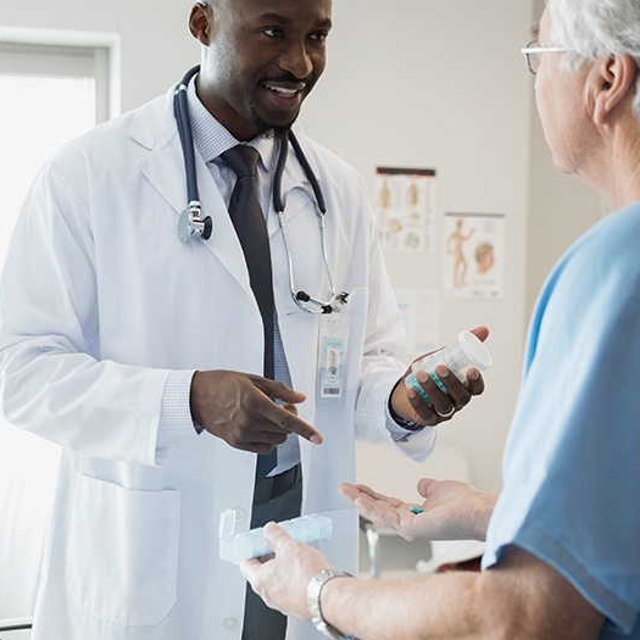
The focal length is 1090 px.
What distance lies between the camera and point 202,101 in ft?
6.82

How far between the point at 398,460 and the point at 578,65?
309 centimetres

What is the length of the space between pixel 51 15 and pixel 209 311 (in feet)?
7.48

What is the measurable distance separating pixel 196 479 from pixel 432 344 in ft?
7.65

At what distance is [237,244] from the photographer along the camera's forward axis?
1974 millimetres

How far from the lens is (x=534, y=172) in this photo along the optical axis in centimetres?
463

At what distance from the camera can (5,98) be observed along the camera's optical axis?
13.6ft

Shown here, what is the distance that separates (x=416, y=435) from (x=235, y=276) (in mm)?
460

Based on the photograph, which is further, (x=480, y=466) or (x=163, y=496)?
(x=480, y=466)

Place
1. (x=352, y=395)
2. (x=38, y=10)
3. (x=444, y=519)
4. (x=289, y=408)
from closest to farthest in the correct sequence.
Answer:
1. (x=444, y=519)
2. (x=289, y=408)
3. (x=352, y=395)
4. (x=38, y=10)

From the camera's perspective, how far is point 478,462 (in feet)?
13.8

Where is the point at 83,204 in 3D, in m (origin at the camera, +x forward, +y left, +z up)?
(1.95, 0.42, 0.20)

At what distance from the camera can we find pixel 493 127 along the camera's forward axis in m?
4.16

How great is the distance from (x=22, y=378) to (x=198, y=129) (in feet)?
1.83

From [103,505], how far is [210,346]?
13.0 inches

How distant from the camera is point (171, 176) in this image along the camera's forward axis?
6.53 ft

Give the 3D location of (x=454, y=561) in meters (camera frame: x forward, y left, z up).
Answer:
(3.57, -0.44, -0.79)

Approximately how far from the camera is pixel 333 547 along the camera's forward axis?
80.0 inches

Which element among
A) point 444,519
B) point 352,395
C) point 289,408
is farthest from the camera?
point 352,395

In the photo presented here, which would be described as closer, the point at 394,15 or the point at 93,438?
the point at 93,438

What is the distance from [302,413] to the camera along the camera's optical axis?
2.01 metres

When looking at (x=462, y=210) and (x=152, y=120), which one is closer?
(x=152, y=120)

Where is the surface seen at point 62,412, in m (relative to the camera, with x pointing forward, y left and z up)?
(1.83, 0.43, -0.15)
